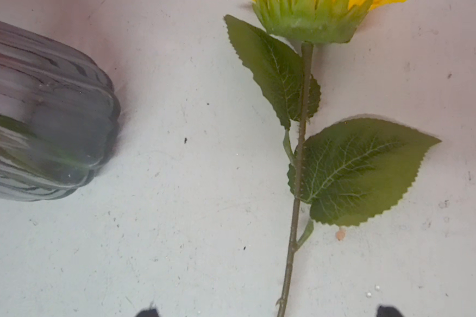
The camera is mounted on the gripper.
Query: Distance, the small sunflower at [307, 7] to the green stem at [307, 48]?
Result: Somewhere around 3.2 centimeters.
Query: Could you tell me the width of the leaf at [362, 158]?
Result: Maybe 6.6 centimeters.
